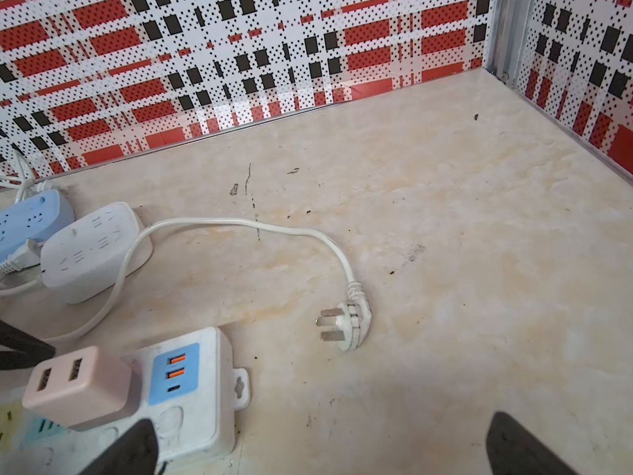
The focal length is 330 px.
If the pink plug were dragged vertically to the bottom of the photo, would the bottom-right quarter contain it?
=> No.
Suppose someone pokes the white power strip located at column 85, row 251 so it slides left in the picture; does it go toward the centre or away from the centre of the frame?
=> Away from the centre.
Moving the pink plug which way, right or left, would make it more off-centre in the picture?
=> Left.
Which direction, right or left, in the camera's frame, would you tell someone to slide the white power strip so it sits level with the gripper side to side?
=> Right.
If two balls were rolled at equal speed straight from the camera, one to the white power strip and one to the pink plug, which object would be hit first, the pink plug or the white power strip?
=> The pink plug.
